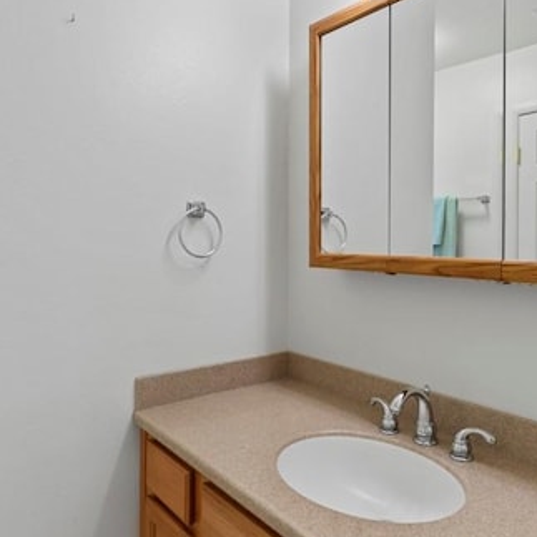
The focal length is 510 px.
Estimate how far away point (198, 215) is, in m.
1.600
